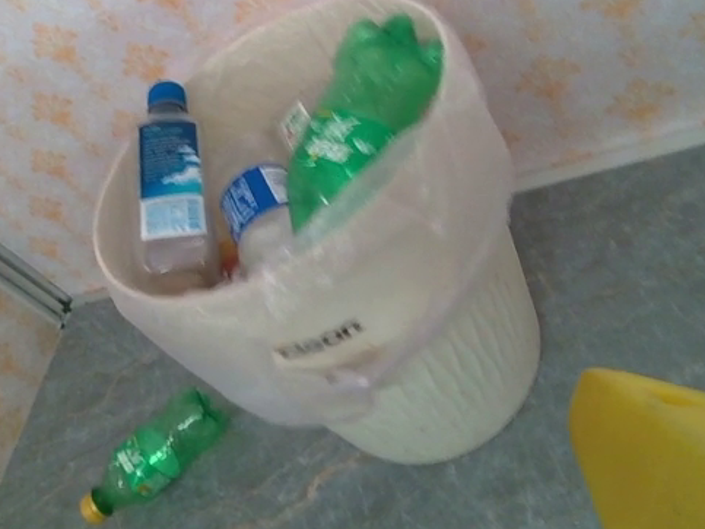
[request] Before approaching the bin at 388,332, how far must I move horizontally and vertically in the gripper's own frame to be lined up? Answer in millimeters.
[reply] 57 mm to the right, 137 mm down
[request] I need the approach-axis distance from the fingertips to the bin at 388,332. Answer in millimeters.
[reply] 174 mm
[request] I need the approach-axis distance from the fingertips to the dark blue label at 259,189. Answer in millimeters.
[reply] 254 mm
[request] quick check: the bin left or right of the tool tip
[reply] Right
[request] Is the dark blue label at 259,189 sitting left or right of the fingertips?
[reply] Left
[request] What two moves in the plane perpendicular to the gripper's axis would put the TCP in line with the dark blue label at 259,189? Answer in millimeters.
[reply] 16 mm to the left, 90 mm down
